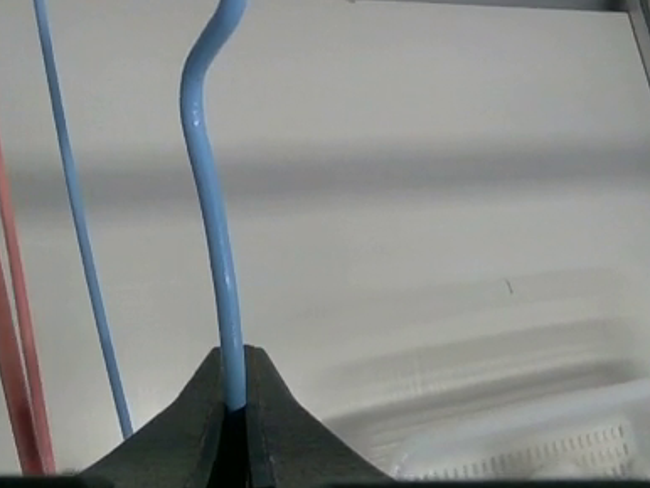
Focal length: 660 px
Q: What's the distance to the point at (179, 334) from the camera position? (Unit: inches)
A: 19.7
Q: Say the depth of the point at (526, 463). (Unit: inches)
A: 23.2
Q: Find the depth of the point at (474, 219). (Unit: inches)
A: 25.1
Q: How far back from the lens is the point at (133, 366)? (Unit: inches)
A: 19.0
Q: camera to the point at (317, 15) distance pls
(Unit: inches)
A: 24.7
Q: Find out if the point at (546, 416) is farther than 40 in from the camera
A: No.
